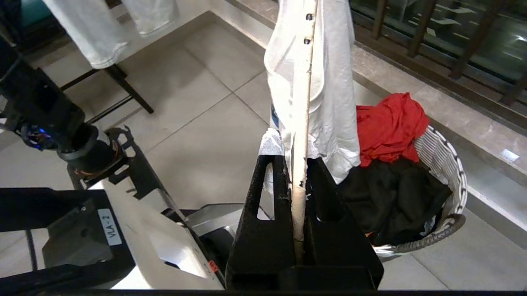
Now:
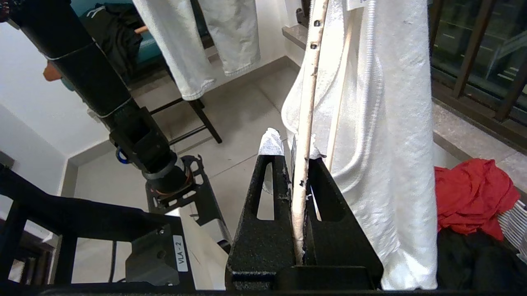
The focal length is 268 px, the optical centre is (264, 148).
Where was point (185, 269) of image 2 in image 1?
[118, 241]
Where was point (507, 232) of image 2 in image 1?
[421, 154]
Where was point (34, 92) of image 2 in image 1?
out of view
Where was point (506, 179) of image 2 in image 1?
[419, 109]
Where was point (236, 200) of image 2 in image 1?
[179, 170]
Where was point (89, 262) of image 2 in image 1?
[21, 267]
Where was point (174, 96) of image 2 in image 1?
[86, 66]
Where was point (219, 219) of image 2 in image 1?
[160, 189]
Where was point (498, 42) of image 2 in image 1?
out of view
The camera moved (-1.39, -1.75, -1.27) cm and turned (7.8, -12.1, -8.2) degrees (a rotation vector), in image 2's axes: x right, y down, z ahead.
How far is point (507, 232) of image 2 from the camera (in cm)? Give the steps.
Match in image 1: (421, 154)
Lens distortion: small
Corrected for the turn = (421, 154) rotated by (-7.8, 12.1, 8.2) degrees = (508, 226)
Parallax in y = 226 − 232 = -6 px, too small to triangulate
Depth ≈ 57.0 cm
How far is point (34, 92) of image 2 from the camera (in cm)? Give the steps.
Match in image 1: out of view, so can't triangulate
Depth ≈ 128.9 cm
